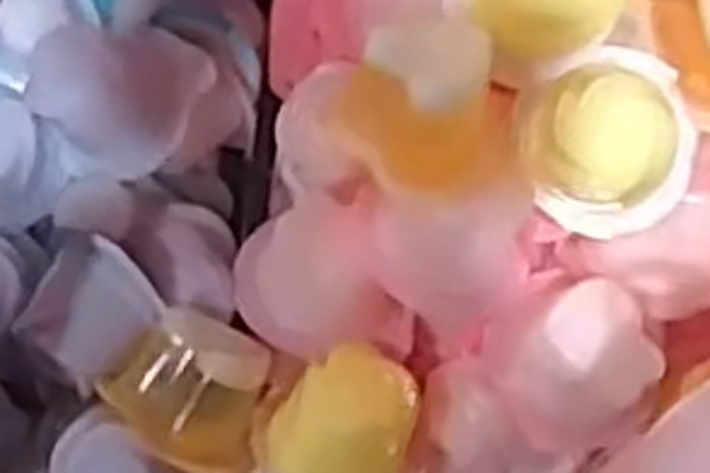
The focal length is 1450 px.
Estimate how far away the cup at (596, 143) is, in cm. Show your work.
Endpoints: (607, 46), (607, 239)
Actual span ≈ 6.1 cm
Apparent span = 239 - 46 = 193 px
Distance = focal length × actual span / apparent span = 1450 × 6.1 / 193 = 45.8 cm
